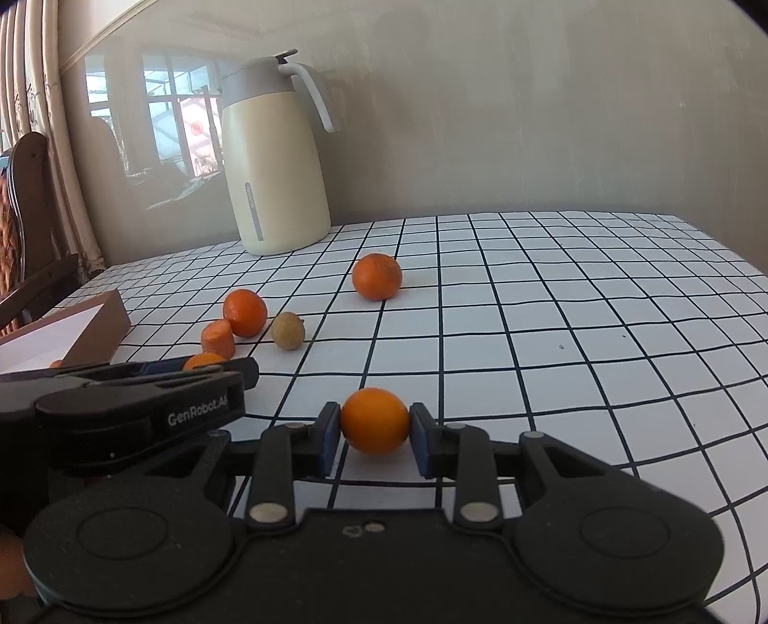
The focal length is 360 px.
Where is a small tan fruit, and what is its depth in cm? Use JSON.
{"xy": [286, 326], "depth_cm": 24.4}
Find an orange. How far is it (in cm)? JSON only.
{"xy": [374, 419], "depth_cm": 13.1}
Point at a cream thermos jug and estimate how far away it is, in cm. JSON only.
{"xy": [276, 185], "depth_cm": 41.0}
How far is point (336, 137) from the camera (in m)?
0.490
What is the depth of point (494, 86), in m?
0.414
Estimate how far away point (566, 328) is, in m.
0.226
